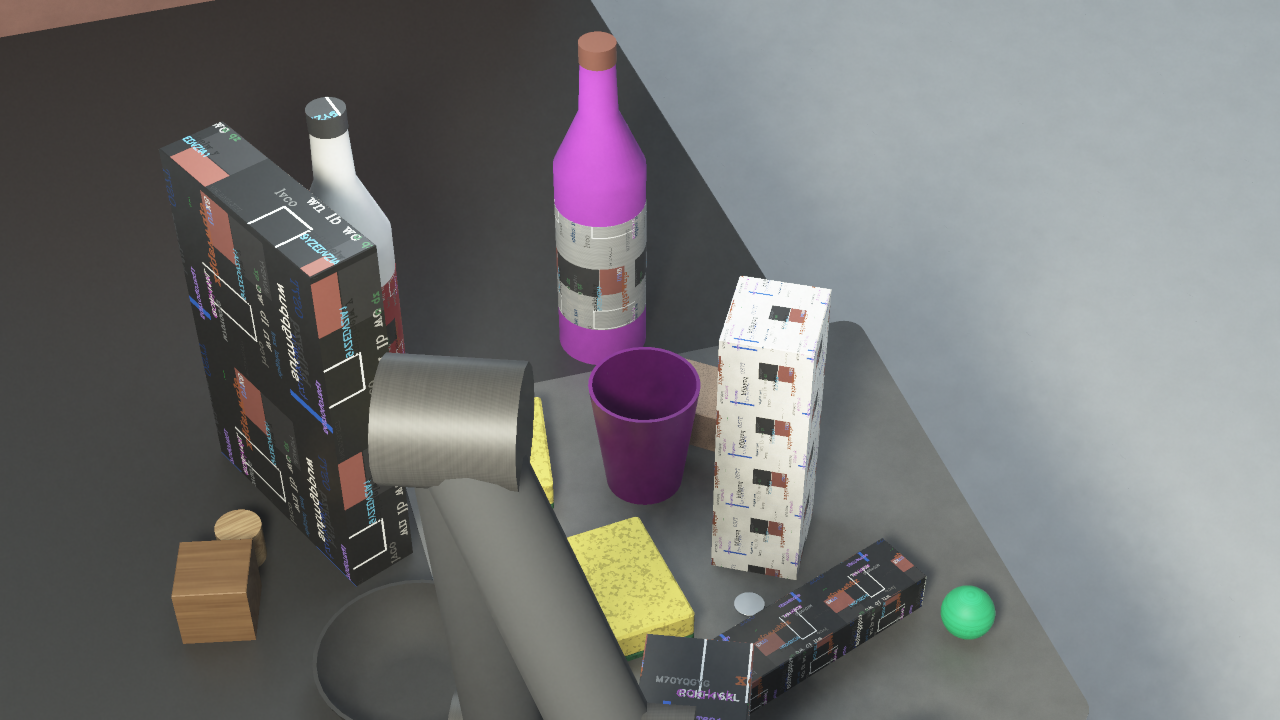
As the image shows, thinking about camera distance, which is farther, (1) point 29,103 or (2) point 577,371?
(1) point 29,103

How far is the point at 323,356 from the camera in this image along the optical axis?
1286 millimetres

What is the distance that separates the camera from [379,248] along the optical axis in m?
1.450

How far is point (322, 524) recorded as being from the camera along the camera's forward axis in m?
1.437

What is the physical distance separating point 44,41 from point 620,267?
2.669 feet

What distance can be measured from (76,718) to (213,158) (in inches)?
16.19

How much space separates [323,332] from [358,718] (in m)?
0.277

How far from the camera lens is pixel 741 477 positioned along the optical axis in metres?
1.385

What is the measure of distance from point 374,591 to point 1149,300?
5.277 feet

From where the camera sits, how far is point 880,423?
1574mm

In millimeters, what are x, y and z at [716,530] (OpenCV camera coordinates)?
(58, 129, 1428)

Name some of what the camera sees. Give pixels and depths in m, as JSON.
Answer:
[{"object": "coin", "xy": [748, 604], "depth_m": 1.424}, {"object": "bottle", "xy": [600, 216], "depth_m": 1.524}]

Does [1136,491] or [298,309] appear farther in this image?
[1136,491]

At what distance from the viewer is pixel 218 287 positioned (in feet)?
4.531

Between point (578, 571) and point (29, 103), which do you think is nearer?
point (578, 571)

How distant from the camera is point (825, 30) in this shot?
3215mm

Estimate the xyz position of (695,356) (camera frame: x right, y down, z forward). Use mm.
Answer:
(48, -3, 1637)

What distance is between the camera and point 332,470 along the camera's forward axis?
136.8 centimetres
